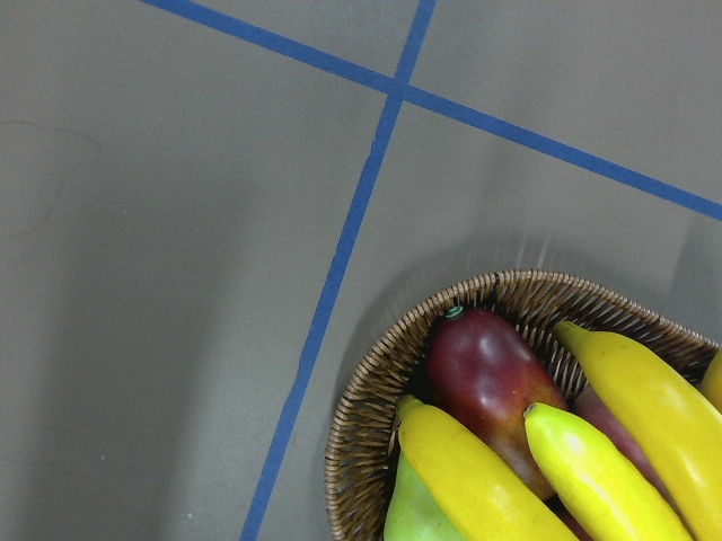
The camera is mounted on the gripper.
**Question:** how far between the green fruit at pixel (412, 513) and the dark red fruit at pixel (485, 378)
(1) 31 millimetres
(2) 50 millimetres
(3) 82 millimetres
(4) 132 millimetres
**Answer:** (3) 82 millimetres

**Question:** In this picture, how far from the camera is the green fruit at pixel (412, 513)?
(1) 276 millimetres
(2) 194 millimetres
(3) 136 millimetres
(4) 393 millimetres
**Answer:** (1) 276 millimetres

**Question:** Of the two, the spot at pixel (247, 299) and the spot at pixel (517, 419), which is closest to the camera?
(1) the spot at pixel (517, 419)
(2) the spot at pixel (247, 299)
**Answer:** (1) the spot at pixel (517, 419)

**Question:** If I'm looking through this camera, how far away is the dark red fruit at pixel (485, 378)?
(1) 131 millimetres
(2) 599 millimetres
(3) 280 millimetres
**Answer:** (3) 280 millimetres

**Question:** Along the optical axis, what's the offset from the spot at pixel (640, 349) to the spot at pixel (274, 322)?
(1) 27 millimetres
(2) 52 millimetres
**Answer:** (2) 52 millimetres

